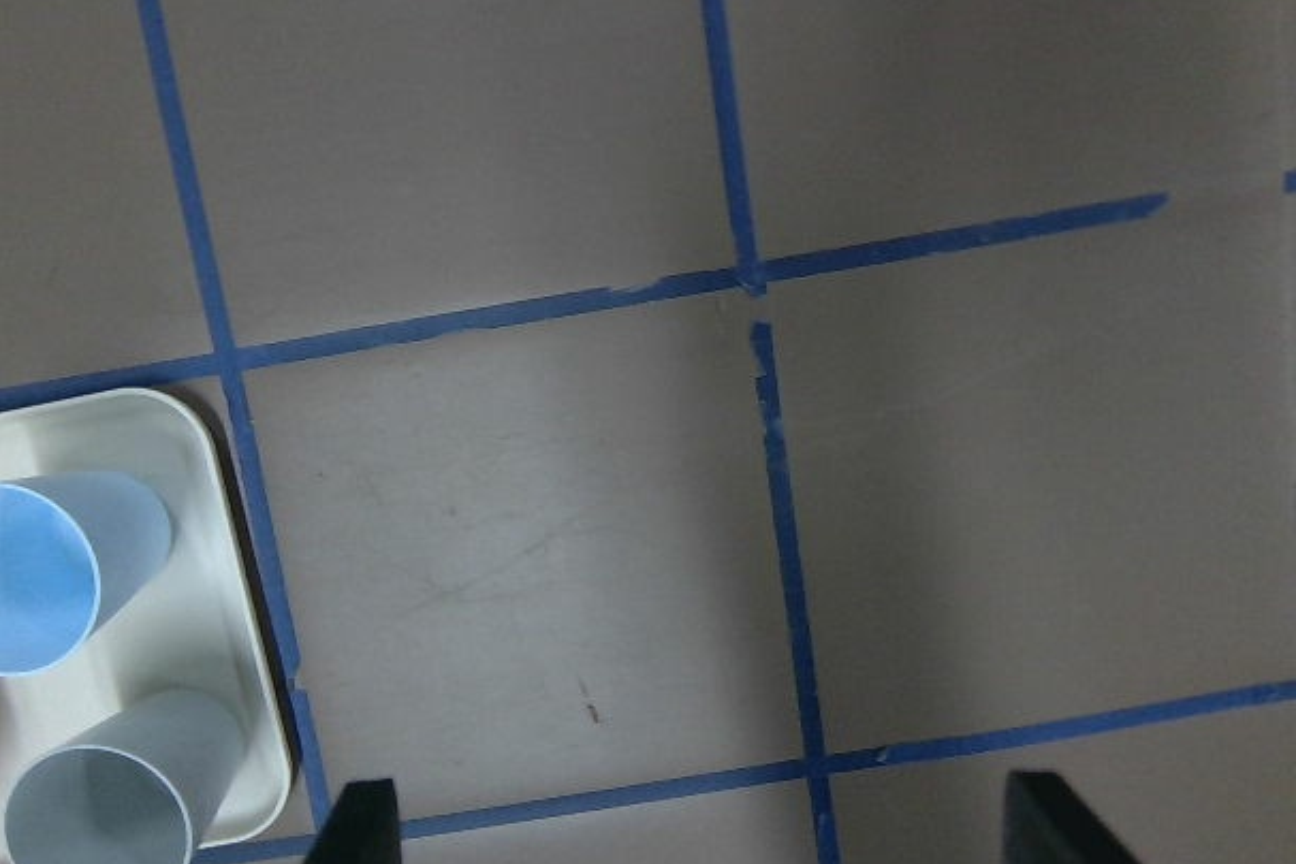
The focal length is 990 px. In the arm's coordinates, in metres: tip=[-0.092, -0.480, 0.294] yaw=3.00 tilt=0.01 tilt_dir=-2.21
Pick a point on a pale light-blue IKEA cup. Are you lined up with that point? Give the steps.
Pale light-blue IKEA cup: pixel (41, 555)
Going straight down, the gripper lands at: (648, 494)
Gap right in the picture ~ -0.277 m
Gap up in the picture ~ -0.021 m
Picture right, in the arm's axes = (cos(yaw), sin(yaw)) = (cos(3.00), sin(3.00)) = (-0.990, 0.141)
Picture up, in the arm's axes = (-sin(yaw), cos(yaw)) = (-0.141, -0.990)
Move = gap right * picture right + gap up * picture up = -0.277 * (-0.990, 0.141) + (-0.021) * (-0.141, -0.990) = (0.277, -0.018) m
New position = tip + move = (-0.092, -0.480) + (0.277, -0.018) = (0.185, -0.498) m
Length of the move = sqrt(0.277**2 + (-0.018)**2) = 0.278 m
Lined up (within 0.02 m)? 0.278 >= 0.02, so no
